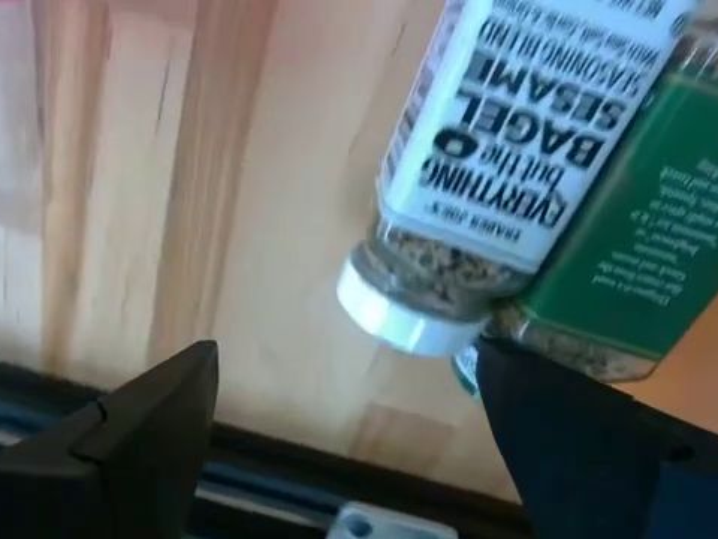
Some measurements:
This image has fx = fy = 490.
Q: What's the approach distance from the fingertips to the seasoning jar at x=537, y=74? Reply in plain English.
A: Approximately 0.3 inches.
Q: Gripper needs to go left or right to reach the seasoning jar at x=537, y=74? Reply in plain English.
A: I'd say right.
Q: Where does the seasoning jar at x=537, y=74 lie vertically with respect to the gripper's line of approach, according to the wrist camera? Reply in plain English.
A: Nudge it 2.4 inches up.
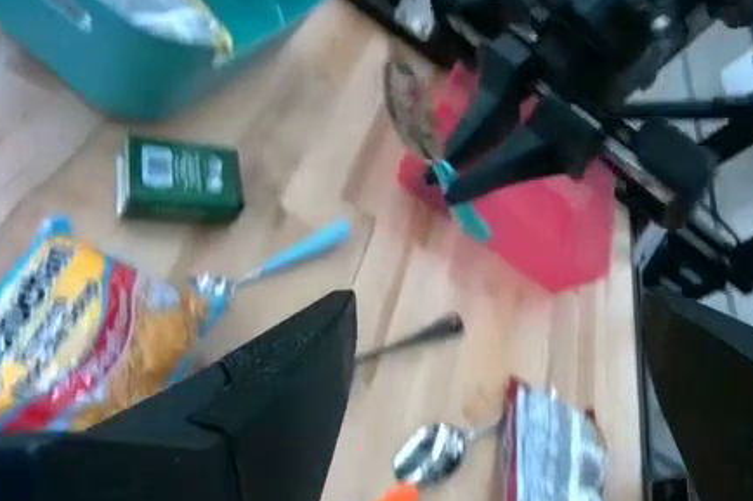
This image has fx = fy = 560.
Q: What's the approach distance from the fingertips to the ramen packet at x=552, y=441? Reply in plain English.
A: Approximately 11.7 inches.
Q: Gripper needs to go left or right to reach the ramen packet at x=552, y=441? Reply in plain English.
A: I'd say right.
Q: Where does the ramen packet at x=552, y=441 lie vertically with respect to the gripper's line of approach, according to the wrist camera? Reply in plain English.
A: Nudge it 11.8 inches down.
